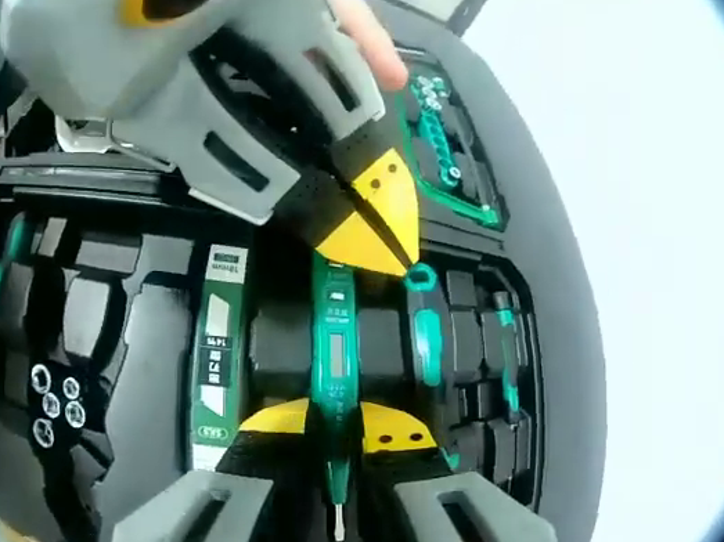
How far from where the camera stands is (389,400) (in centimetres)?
11.5

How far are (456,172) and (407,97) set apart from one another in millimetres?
84

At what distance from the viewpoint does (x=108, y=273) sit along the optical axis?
101 mm

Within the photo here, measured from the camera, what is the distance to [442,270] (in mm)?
163

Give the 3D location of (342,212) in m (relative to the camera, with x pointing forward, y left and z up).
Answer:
(0.104, 0.007, 0.021)

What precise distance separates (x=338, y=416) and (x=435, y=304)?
0.235 feet

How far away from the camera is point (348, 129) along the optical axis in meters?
0.091

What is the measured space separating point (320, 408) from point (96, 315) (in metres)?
0.102

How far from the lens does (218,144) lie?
0.076 meters

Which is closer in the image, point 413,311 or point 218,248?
point 218,248

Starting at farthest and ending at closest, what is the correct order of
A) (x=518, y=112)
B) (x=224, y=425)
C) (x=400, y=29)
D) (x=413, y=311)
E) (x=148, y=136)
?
(x=518, y=112) → (x=400, y=29) → (x=413, y=311) → (x=224, y=425) → (x=148, y=136)

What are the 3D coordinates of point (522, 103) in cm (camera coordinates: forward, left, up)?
(44.5, -32.6, 32.8)

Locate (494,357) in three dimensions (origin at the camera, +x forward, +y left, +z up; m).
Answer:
(0.152, -0.077, -0.050)

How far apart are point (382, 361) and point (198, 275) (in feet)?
0.277

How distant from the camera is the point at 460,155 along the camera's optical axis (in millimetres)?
209

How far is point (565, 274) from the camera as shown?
269 mm

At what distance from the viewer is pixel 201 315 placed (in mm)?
98

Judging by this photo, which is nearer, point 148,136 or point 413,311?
point 148,136

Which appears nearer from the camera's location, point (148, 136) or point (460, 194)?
point (148, 136)

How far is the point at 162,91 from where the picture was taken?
0.184 feet

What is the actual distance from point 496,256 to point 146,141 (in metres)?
0.188

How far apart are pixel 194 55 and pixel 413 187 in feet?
0.300

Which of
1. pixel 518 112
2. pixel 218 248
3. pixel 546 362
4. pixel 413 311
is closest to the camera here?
pixel 218 248
